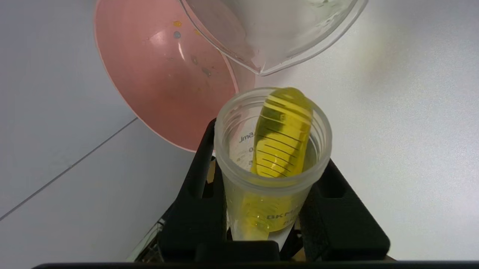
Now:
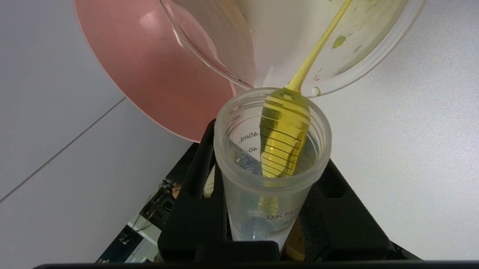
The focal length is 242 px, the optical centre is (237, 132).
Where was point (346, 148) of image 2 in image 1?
[347, 159]
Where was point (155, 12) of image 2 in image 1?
[164, 32]
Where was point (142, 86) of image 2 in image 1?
[147, 102]
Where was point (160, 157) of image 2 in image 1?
[160, 188]
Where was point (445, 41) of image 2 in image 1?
[426, 40]
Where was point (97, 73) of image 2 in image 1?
[105, 96]
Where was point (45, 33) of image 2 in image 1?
[62, 55]
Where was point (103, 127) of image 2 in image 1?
[106, 151]
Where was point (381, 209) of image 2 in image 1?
[390, 227]
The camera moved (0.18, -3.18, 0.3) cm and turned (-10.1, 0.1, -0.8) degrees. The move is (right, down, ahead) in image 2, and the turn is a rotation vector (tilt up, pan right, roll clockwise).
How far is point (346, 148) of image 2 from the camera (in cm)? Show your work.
In image 1: (347, 159)
Lens distortion: small
Corrected for the turn = (347, 159) rotated by (10.1, -0.1, 0.8) degrees = (346, 118)
Disparity in y = 118 - 148 = -30 px
Pixels from centre = 118 - 132 = -14 px
Depth = (focal length * move down - pixels from centre * move ahead) / disparity = (242 * (-3.18) - (-14) * 0.3) / (-30) = (-769.56 - (-4.2)) / (-30) = -765.36 / (-30) = 25.5 cm
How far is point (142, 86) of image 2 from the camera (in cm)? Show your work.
In image 1: (147, 102)
Lens distortion: small
Corrected for the turn = (147, 102) rotated by (10.1, -0.1, 0.8) degrees = (144, 56)
Disparity in y = 56 - 86 = -30 px
Pixels from centre = 56 - 132 = -76 px
Depth = (focal length * move down - pixels from centre * move ahead) / disparity = (242 * (-3.18) - (-76) * 0.3) / (-30) = (-769.56 - (-22.8)) / (-30) = -746.76 / (-30) = 24.9 cm
